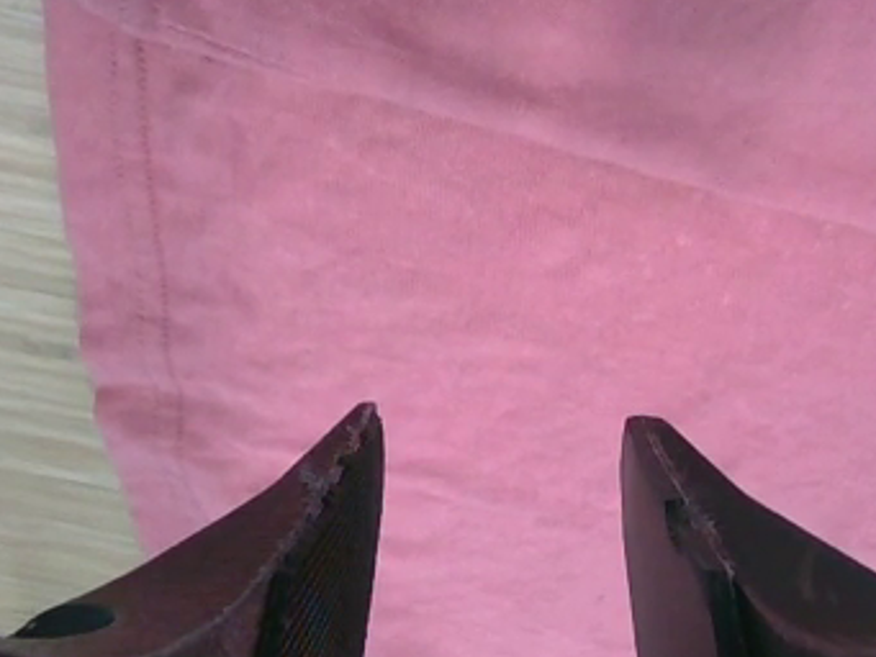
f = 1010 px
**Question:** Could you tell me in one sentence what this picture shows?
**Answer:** A slightly wrinkled pink cloth with a stitched edge lies on a pale, wood-grained surface, with two dark gripper fingers reaching in from the bottom.

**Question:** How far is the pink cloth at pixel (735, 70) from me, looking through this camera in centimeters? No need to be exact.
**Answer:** Roughly 19 cm

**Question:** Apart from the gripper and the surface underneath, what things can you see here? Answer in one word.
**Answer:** Cloth

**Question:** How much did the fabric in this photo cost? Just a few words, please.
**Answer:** Can't tell from a photo.

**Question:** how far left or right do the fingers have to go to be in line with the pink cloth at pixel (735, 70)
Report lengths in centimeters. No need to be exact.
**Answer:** Right: 4 cm

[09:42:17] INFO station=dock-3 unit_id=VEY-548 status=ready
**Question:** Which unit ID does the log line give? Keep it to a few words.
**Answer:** VEY-548

